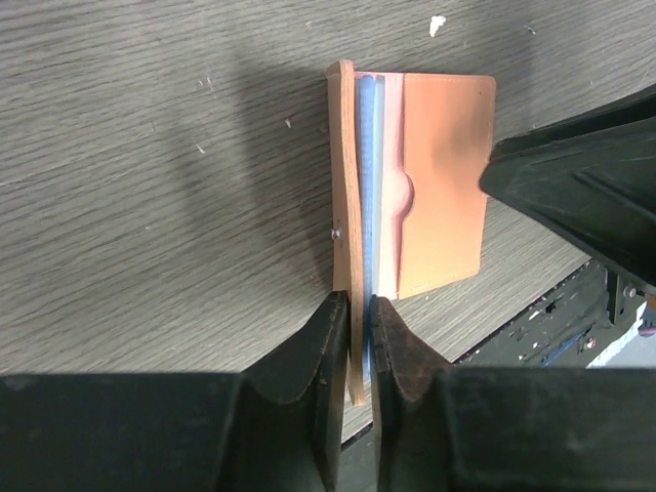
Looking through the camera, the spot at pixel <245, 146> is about 0.168 metres away.
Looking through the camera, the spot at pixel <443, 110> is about 0.199 metres away.
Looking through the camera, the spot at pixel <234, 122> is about 0.163 metres away.
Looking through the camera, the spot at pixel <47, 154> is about 0.139 metres away.
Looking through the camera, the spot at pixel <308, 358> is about 0.089 metres away.
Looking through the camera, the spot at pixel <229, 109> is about 0.161 metres away.
